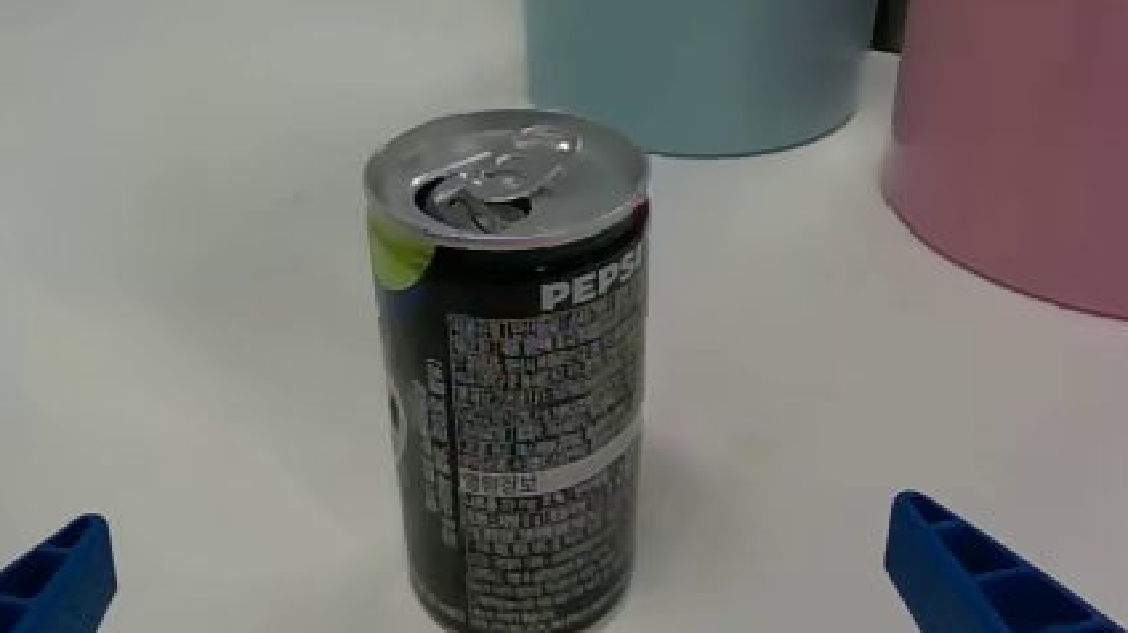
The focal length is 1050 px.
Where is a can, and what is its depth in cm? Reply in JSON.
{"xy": [512, 293], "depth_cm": 17.5}
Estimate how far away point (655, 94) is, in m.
0.41
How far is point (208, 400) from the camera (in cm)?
29.9
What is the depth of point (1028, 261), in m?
0.33
